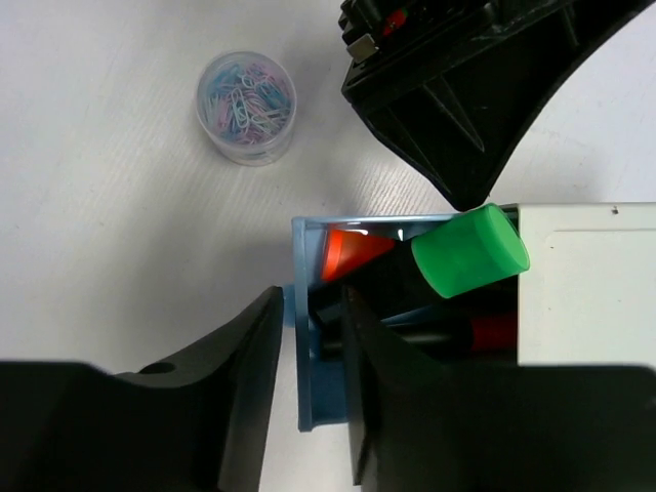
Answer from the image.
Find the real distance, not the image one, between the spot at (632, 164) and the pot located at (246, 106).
approximately 305 mm
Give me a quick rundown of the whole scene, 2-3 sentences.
A blue-grey box holds several items, including a black one with a bright green end, an orange one and a dark red one. A small round clear container of pastel paper clips sits nearby on a pale surface. Black gripper jaws show at the bottom, and another black mechanical part reaches in from the top right.
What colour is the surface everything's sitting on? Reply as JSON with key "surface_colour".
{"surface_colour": "light grey"}
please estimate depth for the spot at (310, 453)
approximately 295 mm
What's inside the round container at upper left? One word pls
Paperclips
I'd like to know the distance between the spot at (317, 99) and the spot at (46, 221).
approximately 205 mm
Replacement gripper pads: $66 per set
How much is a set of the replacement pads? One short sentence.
A set of replacement gripper pads costs $66.
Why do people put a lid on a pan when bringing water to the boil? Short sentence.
A lid traps heat and steam so the water boils faster.
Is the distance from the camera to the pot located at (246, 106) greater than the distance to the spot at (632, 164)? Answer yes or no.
no
